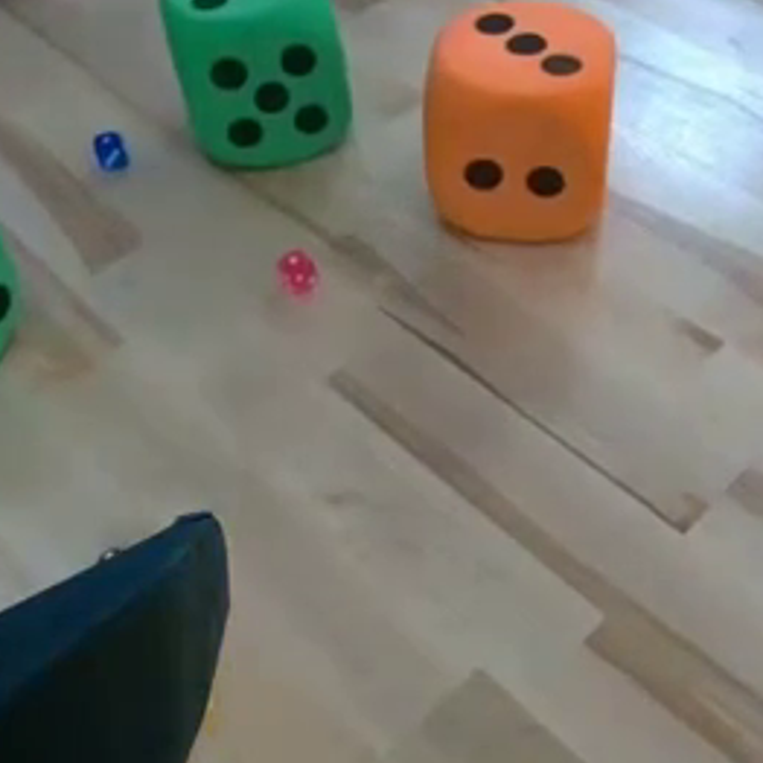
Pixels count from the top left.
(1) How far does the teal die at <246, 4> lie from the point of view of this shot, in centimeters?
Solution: Its depth is about 43.3 centimeters.
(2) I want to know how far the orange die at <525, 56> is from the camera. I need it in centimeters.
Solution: Roughly 40.3 centimeters.
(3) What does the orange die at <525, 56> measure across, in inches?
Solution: roughly 3.1 inches
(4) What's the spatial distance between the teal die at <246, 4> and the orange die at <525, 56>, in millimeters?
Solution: Close to 135 millimeters.
